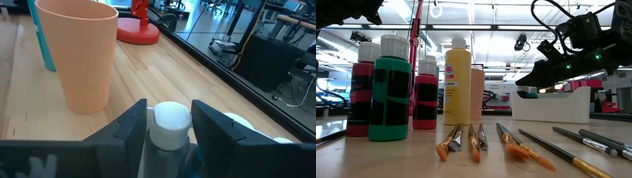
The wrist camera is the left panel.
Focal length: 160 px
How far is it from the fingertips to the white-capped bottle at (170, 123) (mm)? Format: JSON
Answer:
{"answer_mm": 10}
